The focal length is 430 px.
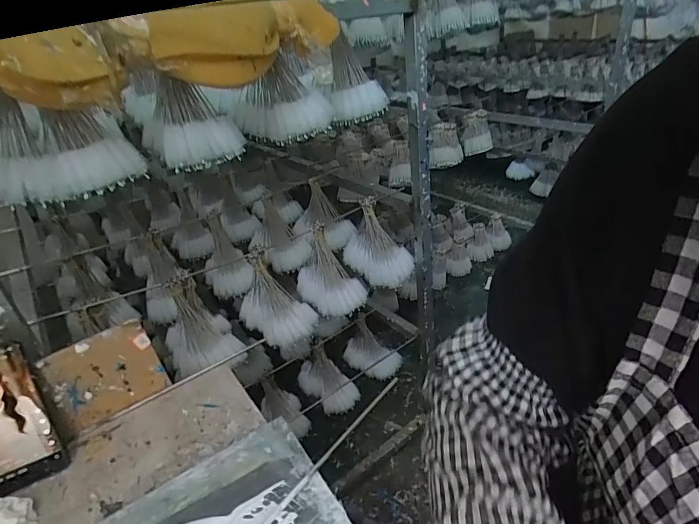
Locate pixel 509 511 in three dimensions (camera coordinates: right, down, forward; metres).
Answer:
(0.108, 0.168, 0.283)

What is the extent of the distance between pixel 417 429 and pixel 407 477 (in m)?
0.129

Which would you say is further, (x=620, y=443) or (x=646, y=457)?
(x=620, y=443)

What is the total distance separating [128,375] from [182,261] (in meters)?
0.697

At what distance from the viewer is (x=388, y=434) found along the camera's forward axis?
129.0 centimetres

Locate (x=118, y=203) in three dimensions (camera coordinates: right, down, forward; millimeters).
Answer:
(-573, -147, 1125)

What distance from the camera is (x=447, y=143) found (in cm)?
135.7

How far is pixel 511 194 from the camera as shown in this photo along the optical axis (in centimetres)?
238.5

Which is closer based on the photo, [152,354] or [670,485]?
[670,485]

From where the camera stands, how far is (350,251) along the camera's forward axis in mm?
1076

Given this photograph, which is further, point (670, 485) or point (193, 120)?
point (193, 120)

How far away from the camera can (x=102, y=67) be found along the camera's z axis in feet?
1.602

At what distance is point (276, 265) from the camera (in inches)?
44.91

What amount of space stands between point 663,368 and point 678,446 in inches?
1.40

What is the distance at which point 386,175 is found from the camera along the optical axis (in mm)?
1594

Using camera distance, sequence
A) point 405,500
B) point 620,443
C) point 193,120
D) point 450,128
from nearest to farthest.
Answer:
point 620,443, point 193,120, point 405,500, point 450,128

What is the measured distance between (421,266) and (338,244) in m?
0.279

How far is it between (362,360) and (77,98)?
1.003 m

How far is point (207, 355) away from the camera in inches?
31.85

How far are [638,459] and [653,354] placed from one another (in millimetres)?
58

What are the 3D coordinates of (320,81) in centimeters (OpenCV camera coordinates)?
(-3.9, -25.8, 62.3)

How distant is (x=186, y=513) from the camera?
0.456 m

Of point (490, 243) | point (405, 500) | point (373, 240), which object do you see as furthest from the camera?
point (490, 243)
